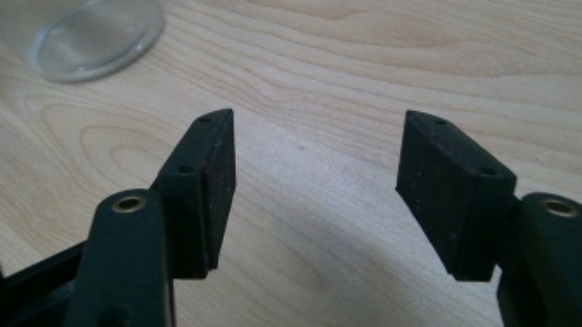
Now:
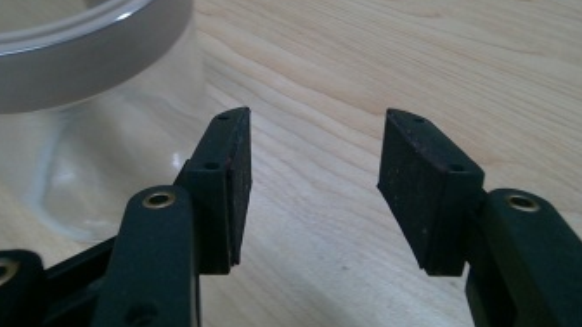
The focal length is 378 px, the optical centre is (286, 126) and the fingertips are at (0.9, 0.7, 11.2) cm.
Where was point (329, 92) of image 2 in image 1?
[289, 7]
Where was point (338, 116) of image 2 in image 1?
[297, 25]
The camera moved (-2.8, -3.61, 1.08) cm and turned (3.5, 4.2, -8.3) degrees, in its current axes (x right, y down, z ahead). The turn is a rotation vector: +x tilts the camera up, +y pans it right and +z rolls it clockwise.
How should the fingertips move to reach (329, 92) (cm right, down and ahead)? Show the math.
In image 1: (289, 7)
Lens distortion: small
Corrected for the turn = (289, 7) rotated by (-3.5, -4.2, 8.3) degrees = (277, 31)
Shift in y = 31 − 92 = -61 px
Pixels from centre = 31 − 126 = -95 px
Depth = (focal length × move down − pixels from centre × move ahead) / shift = (378 × (-3.61) − (-95) × 1.08) / (-61) = (-1364.58 − (-102.6)) / (-61) = -1261.98 / (-61) = 20.7 cm
Right of the camera = (x − centre x) × depth / focal length = (329 − 286) × 20.7 / 378 = 2.4 cm
Down from the camera = (y − centre y) × depth / focal length = (92 − 126) × 20.7 / 378 = -1.9 cm
From the fingertips = (right, down, depth) − fingertips = (2.4, -1.9, 20.7) − (0.9, 0.7, 11.2) = (1.5, -2.6, 9.5) cm
If I closed now, would that point be between the fingertips? no
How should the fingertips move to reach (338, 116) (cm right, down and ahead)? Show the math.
In image 1: (297, 25)
Lens distortion: small
Corrected for the turn = (297, 25) rotated by (-3.5, -4.2, 8.3) degrees = (282, 50)
Shift in y = 50 − 116 = -66 px
Pixels from centre = 50 − 126 = -76 px
Depth = (focal length × move down − pixels from centre × move ahead) / shift = (378 × (-3.61) − (-76) × 1.08) / (-66) = (-1364.58 − (-82.08)) / (-66) = -1282.5 / (-66) = 19.4 cm
Right of the camera = (x − centre x) × depth / focal length = (338 − 286) × 19.4 / 378 = 2.7 cm
Down from the camera = (y − centre y) × depth / focal length = (116 − 126) × 19.4 / 378 = -0.5 cm
From the fingertips = (right, down, depth) − fingertips = (2.7, -0.5, 19.4) − (0.9, 0.7, 11.2) = (1.8, -1.2, 8.2) cm
If I closed now, would that point be between the fingertips? no
